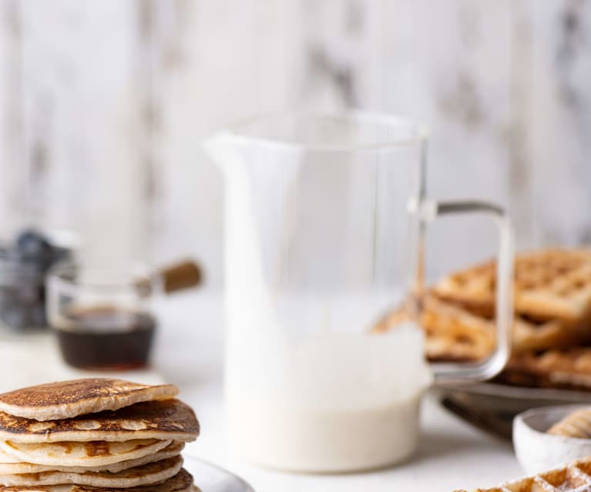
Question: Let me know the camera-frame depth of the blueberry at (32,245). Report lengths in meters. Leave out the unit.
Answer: 0.85

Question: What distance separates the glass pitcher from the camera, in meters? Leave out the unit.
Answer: 0.65

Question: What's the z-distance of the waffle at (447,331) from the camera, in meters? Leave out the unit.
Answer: 0.74

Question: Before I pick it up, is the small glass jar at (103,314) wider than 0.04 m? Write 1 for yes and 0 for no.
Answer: 1

